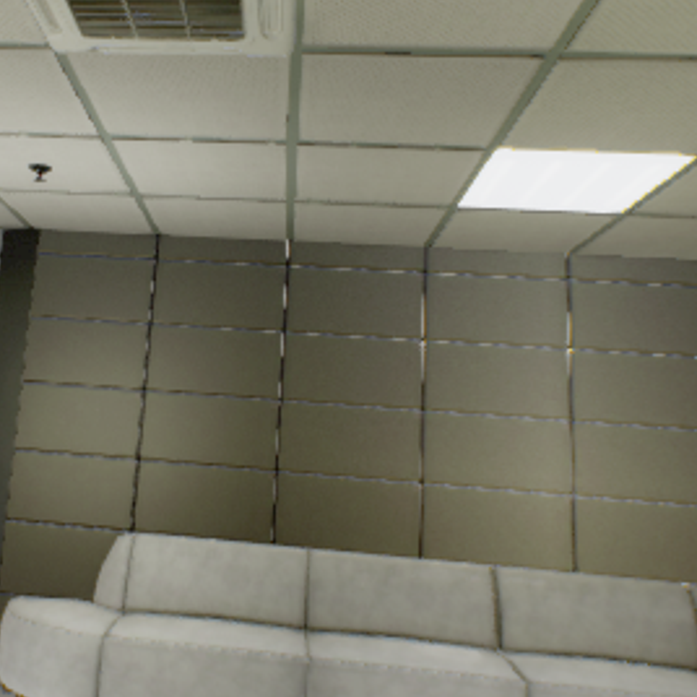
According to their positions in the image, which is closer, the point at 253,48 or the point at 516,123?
the point at 253,48

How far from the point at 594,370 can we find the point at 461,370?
900mm

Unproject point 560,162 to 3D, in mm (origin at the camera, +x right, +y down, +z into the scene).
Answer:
(1050, -989, 4546)

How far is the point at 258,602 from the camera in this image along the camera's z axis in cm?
566

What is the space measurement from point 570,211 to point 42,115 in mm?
3249

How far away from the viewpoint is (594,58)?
3.41 m

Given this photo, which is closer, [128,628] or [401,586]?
[128,628]

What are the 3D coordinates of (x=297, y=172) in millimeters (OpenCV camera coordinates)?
(-316, -1021, 4739)

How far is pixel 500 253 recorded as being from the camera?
6377 millimetres

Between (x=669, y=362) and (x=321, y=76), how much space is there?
3.84 m

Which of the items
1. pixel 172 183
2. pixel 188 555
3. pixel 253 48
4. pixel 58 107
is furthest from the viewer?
pixel 188 555

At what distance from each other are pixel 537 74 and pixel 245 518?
3.67 m

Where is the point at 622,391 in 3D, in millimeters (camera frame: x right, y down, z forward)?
(1812, 254, 6315)

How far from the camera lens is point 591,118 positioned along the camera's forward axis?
3.98 metres

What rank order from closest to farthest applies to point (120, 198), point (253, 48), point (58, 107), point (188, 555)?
point (253, 48)
point (58, 107)
point (120, 198)
point (188, 555)

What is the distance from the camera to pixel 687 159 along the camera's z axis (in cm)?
450

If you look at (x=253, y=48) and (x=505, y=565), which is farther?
(x=505, y=565)

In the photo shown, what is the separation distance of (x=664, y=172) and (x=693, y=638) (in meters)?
2.99

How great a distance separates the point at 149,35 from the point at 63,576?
13.6 feet

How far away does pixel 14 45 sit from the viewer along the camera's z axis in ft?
10.6

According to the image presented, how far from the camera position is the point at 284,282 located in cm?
621

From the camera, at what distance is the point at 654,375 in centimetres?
635

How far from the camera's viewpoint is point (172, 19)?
2920mm
